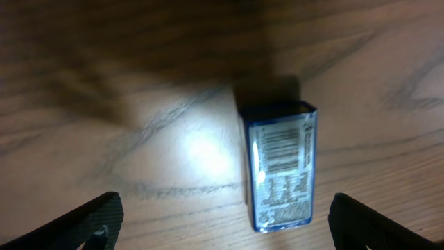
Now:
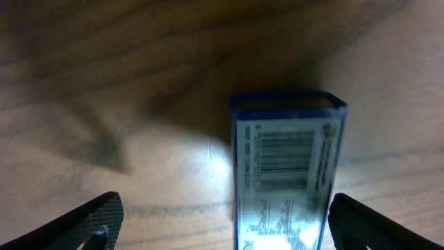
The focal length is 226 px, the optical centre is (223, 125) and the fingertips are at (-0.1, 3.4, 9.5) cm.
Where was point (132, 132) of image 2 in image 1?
[164, 126]
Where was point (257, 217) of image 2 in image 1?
[267, 193]
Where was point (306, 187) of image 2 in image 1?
[298, 167]
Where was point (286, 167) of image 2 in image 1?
[283, 154]
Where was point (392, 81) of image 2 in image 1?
[346, 97]
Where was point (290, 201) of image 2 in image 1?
[288, 178]
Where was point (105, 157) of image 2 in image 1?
[137, 147]
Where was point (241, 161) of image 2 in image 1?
[255, 154]
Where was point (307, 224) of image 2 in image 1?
[302, 192]
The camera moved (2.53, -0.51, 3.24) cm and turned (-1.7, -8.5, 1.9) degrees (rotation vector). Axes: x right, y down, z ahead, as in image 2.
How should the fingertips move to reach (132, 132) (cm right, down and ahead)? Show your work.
Same point in image 1: (164, 126)
Lens distortion: small
With the camera's turn undone = (164, 126) rotated by (1.7, 8.5, -1.9) degrees = (199, 121)
Parallax in x = 199 − 132 = 67 px
Pixels from centre = 199 − 223 = -24 px
Depth = (focal length × move right − pixels from centre × move ahead) / parallax = (226 × 2.53 − (-24) × 3.24) / 67 = (571.78 − (-77.76)) / 67 = 649.54 / 67 = 9.7 cm
Right of the camera = (x − centre x) × depth / focal length = (132 − 223) × 9.7 / 226 = -3.9 cm
Down from the camera = (y − centre y) × depth / focal length = (132 − 125) × 9.7 / 226 = 0.3 cm
From the fingertips = (right, down, depth) − fingertips = (-3.9, 0.3, 9.7) − (-0.1, 3.4, 9.5) = (-3.8, -3.1, 0.2) cm
If I closed now, would that point be between the fingertips? no
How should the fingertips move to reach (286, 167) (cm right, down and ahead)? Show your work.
Same point in image 1: (283, 154)
Lens distortion: small
With the camera's turn undone = (283, 154) rotated by (1.7, 8.5, -1.9) degrees = (321, 146)
Parallax in x = 321 − 286 = 35 px
Pixels from centre = 321 − 223 = 98 px
Depth = (focal length × move right − pixels from centre × move ahead) / parallax = (226 × 2.53 − 98 × 3.24) / 35 = (571.78 − 317.52) / 35 = 254.26 / 35 = 7.3 cm
Right of the camera = (x − centre x) × depth / focal length = (286 − 223) × 7.3 / 226 = 2.0 cm
Down from the camera = (y − centre y) × depth / focal length = (167 − 125) × 7.3 / 226 = 1.4 cm
From the fingertips = (right, down, depth) − fingertips = (2.0, 1.4, 7.3) − (-0.1, 3.4, 9.5) = (2.1, -2.0, -2.2) cm
If I closed now, would that point be between the fingertips? no
